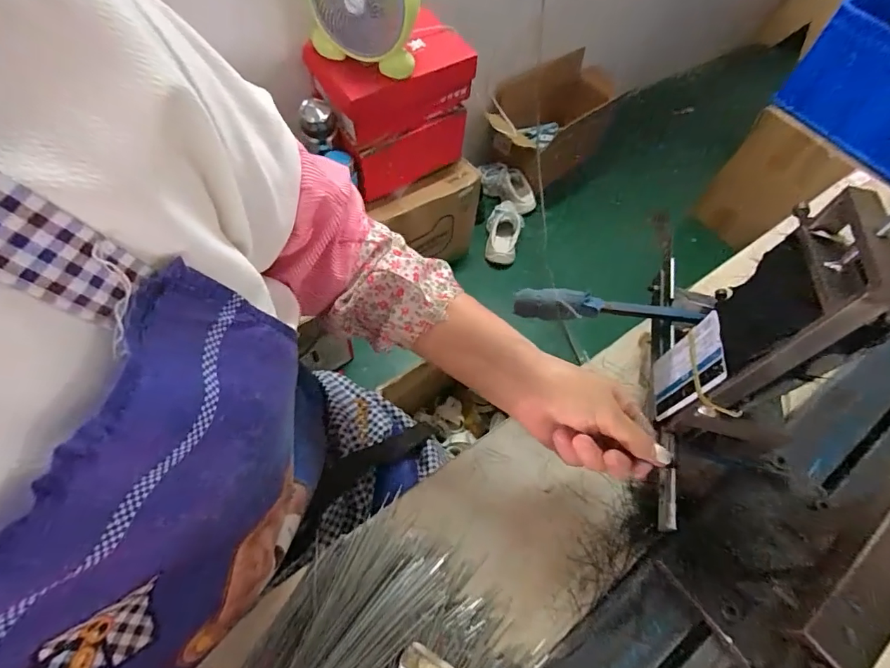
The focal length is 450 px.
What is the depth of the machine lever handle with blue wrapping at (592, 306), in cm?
41.2
